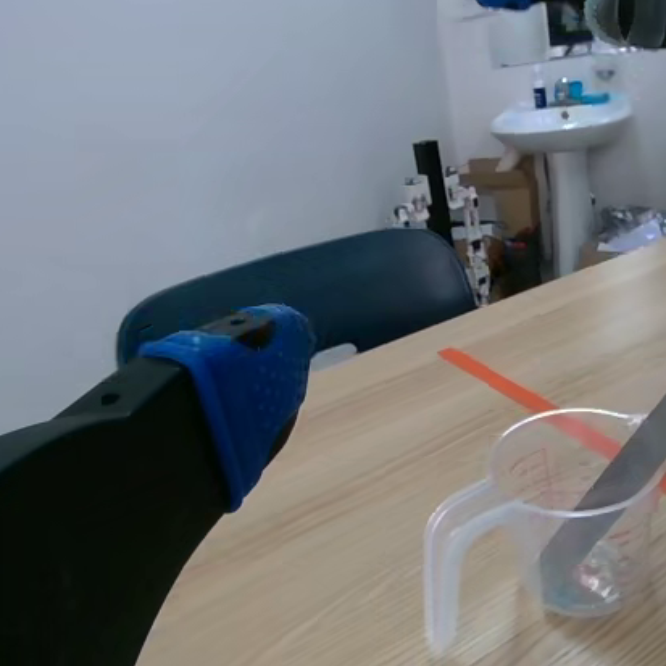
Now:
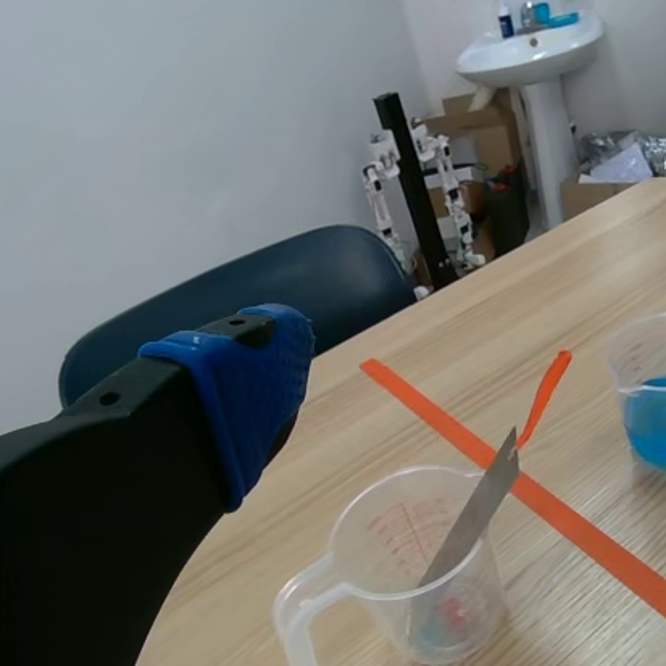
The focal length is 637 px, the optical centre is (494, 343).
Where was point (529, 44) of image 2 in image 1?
[561, 116]
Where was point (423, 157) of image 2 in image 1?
[452, 204]
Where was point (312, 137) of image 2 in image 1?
[348, 173]
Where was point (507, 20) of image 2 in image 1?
[541, 92]
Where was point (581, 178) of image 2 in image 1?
[599, 245]
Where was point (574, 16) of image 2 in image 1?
[606, 96]
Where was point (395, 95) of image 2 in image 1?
[434, 143]
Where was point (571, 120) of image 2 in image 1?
[592, 191]
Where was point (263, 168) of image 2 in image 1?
[300, 193]
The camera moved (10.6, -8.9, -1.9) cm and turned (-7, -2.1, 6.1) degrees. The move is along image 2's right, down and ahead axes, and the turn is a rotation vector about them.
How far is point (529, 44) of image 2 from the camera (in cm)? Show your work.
Match in image 1: (561, 116)
Lens distortion: small
With the camera's turn undone = (561, 116) rotated by (7, 2.1, -6.1) degrees = (559, 15)
Disparity in x = 559 - 529 = 30 px
Pixels from centre = 559 - 494 = 65 px
Depth = (focal length * move right - pixels from centre * move ahead) / disparity = (637 * 10.6 - 65 * (-1.9)) / 30 = (6752.2 - (-123.5)) / 30 = 6875.7 / 30 = 229.2 cm
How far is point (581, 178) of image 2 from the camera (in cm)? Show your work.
Match in image 1: (599, 245)
Lens distortion: small
With the camera's turn undone = (599, 245) rotated by (7, 2.1, -6.1) degrees = (611, 150)
Disparity in x = 611 - 581 = 30 px
Pixels from centre = 611 - 494 = 117 px
Depth = (focal length * move right - pixels from centre * move ahead) / disparity = (637 * 10.6 - 117 * (-1.9)) / 30 = (6752.2 - (-222.3)) / 30 = 6974.5 / 30 = 232.5 cm
